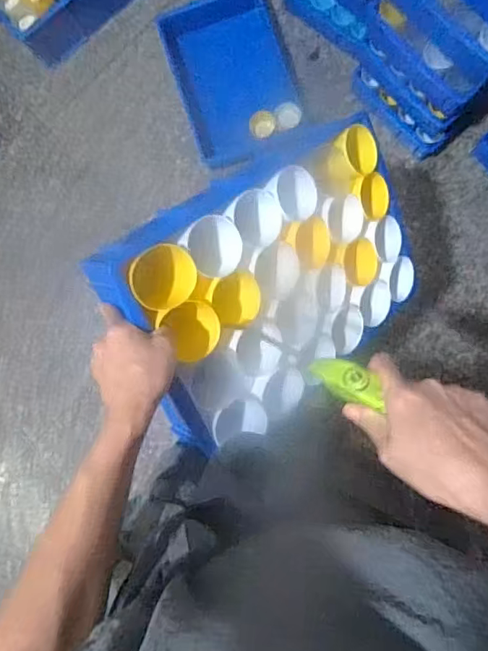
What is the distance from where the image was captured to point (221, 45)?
125.6cm

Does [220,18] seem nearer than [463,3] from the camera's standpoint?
No

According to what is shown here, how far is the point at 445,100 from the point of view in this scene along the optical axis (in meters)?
1.018

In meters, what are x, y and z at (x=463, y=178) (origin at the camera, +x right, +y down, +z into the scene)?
(0.543, -0.366, 1.243)

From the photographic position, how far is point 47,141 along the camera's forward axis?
1361 mm

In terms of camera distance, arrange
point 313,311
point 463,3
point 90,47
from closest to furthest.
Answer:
1. point 313,311
2. point 463,3
3. point 90,47

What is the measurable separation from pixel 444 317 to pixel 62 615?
3.584ft

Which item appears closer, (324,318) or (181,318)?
(181,318)

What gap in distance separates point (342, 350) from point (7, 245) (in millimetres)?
1023

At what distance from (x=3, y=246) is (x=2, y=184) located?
167mm

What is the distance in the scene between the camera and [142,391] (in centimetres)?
44.2

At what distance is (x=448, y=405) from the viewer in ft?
1.211

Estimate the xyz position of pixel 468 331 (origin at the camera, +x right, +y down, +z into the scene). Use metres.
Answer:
(0.539, 0.009, 1.241)

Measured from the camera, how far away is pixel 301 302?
23.85 inches

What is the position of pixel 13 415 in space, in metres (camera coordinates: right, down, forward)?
(-0.576, 0.218, 1.341)

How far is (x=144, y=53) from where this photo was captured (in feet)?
4.400

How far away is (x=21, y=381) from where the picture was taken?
1344mm

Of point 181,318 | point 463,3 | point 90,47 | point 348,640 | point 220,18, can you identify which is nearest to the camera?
point 348,640

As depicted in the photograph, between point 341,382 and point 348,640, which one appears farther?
point 341,382

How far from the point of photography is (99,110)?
136.5 centimetres

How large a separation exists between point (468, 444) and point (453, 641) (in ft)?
0.454

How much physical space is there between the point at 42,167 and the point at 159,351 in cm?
109.0

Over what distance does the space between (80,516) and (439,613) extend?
24.4 cm
